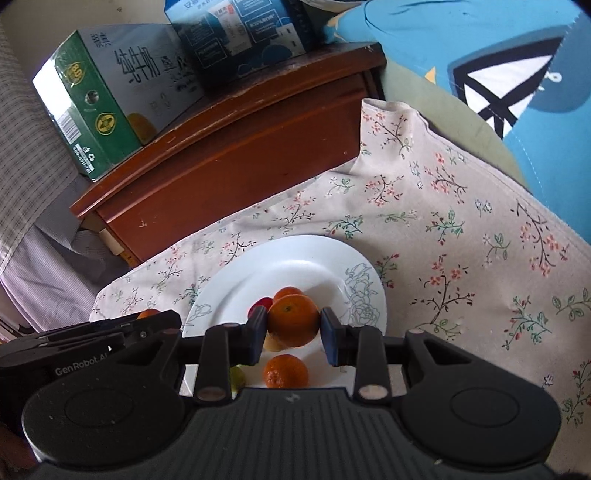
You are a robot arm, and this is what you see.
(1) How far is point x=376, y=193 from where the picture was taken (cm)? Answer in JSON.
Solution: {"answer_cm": 32.2}
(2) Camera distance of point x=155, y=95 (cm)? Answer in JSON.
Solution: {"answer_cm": 32.8}
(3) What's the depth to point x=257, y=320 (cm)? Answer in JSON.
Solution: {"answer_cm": 11.8}
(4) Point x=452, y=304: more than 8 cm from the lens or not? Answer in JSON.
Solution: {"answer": true}
